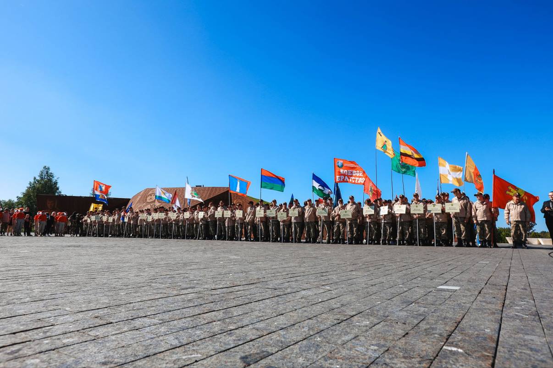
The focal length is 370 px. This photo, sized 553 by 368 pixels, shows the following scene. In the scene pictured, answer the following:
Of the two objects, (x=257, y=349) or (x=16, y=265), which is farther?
(x=16, y=265)

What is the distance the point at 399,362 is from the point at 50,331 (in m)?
2.09

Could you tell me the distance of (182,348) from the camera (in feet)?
6.71

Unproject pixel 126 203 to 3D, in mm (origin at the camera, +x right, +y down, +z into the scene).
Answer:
(-17457, 2326, 43438)

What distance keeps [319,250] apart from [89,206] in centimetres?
3665

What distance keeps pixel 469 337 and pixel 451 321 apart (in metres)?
0.38

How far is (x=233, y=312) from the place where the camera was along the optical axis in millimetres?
2898

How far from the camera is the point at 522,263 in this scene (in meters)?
7.29

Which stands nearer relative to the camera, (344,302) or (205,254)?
(344,302)

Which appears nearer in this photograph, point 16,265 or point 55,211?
point 16,265

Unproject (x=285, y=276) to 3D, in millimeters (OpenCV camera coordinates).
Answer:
(119, 1239, 4973)

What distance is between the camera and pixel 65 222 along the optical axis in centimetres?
2862

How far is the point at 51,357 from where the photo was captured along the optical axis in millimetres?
1889

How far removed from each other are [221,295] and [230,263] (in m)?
3.19

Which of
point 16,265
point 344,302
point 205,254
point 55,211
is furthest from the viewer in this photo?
point 55,211

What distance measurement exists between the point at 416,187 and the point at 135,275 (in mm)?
19647

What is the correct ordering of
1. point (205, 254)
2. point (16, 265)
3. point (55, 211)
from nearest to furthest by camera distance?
1. point (16, 265)
2. point (205, 254)
3. point (55, 211)

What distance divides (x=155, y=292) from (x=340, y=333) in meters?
2.12

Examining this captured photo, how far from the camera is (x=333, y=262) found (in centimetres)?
705

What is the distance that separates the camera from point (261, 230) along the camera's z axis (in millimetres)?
20406

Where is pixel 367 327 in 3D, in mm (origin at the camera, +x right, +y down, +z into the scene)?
(611, 968, 2500)

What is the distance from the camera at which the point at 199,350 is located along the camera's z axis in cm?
202

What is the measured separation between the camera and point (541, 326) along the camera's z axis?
100 inches
